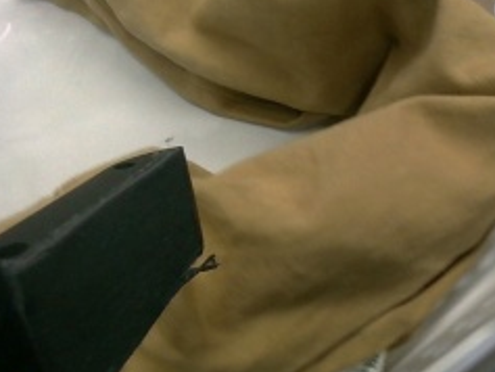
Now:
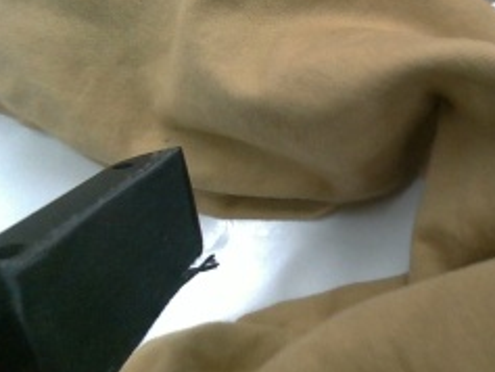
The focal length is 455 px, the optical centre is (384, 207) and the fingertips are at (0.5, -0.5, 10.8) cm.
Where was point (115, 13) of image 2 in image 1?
out of view
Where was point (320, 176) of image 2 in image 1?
[295, 73]
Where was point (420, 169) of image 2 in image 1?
[368, 93]
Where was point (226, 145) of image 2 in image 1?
[234, 41]
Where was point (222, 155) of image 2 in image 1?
[229, 52]
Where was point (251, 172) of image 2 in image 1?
[247, 68]
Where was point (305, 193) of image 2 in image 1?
[286, 96]
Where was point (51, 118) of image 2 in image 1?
[121, 1]
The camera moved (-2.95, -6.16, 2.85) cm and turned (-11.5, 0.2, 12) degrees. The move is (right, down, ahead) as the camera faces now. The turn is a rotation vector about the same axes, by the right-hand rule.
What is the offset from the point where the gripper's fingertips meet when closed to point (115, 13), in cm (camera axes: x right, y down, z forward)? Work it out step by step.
Same point in image 1: out of view, so can't triangulate
Depth by eye ≈ 10.3 cm
Right of the camera = (x − centre x) × depth / focal length = (115 − 384) × 10.3 / 455 = -6.1 cm
Down from the camera = (y − centre y) × depth / focal length = (13 − 207) × 10.3 / 455 = -4.4 cm
From the fingertips = (right, down, depth) − fingertips = (-6.1, -4.4, 10.3) − (0.5, -0.5, 10.8) = (-6.6, -3.9, -0.5) cm
Between the fingers? no
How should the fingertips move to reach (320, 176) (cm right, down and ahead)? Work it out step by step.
Same point in image 1: (295, 73)
Lens distortion: small
Corrected for the turn = (295, 73) rotated by (11.5, -0.2, -12) degrees = (248, -9)
Shift in y = -9 − 176 = -185 px
Pixels from centre = -9 − 207 = -216 px
Depth = (focal length × move down − pixels from centre × move ahead) / shift = (455 × (-6.16) − (-216) × 2.85) / (-185) = (-2802.8 − (-615.6)) / (-185) = -2187.2 / (-185) = 11.8 cm
Right of the camera = (x − centre x) × depth / focal length = (320 − 384) × 11.8 / 455 = -1.7 cm
Down from the camera = (y − centre y) × depth / focal length = (176 − 207) × 11.8 / 455 = -0.8 cm
From the fingertips = (right, down, depth) − fingertips = (-1.7, -0.8, 11.8) − (0.5, -0.5, 10.8) = (-2.2, -0.3, 1.0) cm
Between the fingers? maybe
